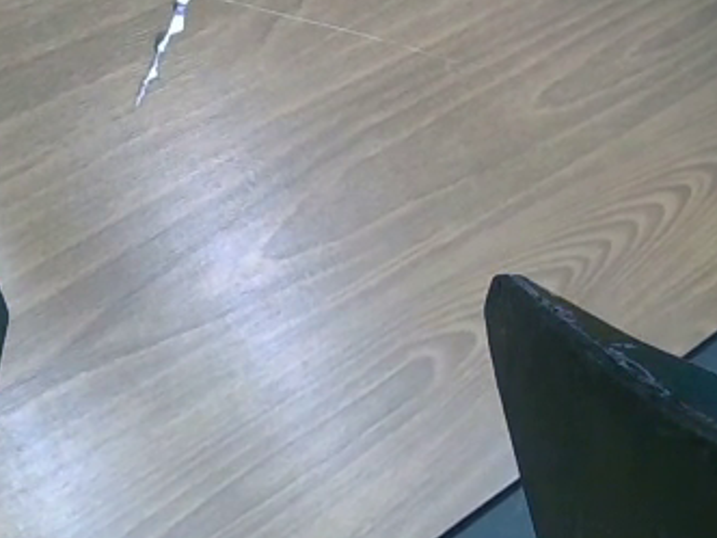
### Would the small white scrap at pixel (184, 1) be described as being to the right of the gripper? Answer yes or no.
No.

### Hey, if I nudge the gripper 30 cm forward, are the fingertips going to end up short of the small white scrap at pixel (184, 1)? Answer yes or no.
No.

